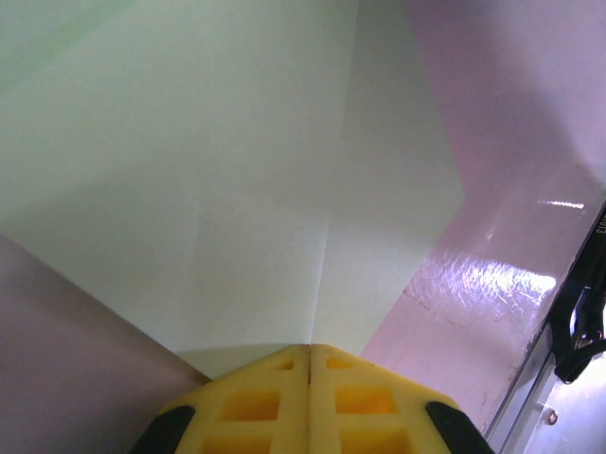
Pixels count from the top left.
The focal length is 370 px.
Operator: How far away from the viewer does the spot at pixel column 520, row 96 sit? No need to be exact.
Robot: 0.15 m or so.
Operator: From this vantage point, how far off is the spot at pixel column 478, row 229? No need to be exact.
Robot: Estimated at 0.14 m.
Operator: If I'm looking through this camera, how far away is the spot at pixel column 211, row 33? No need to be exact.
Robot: Somewhere near 0.07 m.
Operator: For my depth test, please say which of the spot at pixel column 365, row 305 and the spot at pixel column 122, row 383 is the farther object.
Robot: The more distant is the spot at pixel column 365, row 305.
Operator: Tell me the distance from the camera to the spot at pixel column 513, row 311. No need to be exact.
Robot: 0.18 m.
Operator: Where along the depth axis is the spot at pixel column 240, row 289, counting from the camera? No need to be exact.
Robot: It's 0.08 m away.
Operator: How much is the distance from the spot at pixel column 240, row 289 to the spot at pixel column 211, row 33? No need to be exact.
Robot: Roughly 0.05 m.
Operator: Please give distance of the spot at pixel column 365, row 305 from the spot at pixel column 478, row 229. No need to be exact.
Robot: Somewhere around 0.07 m.
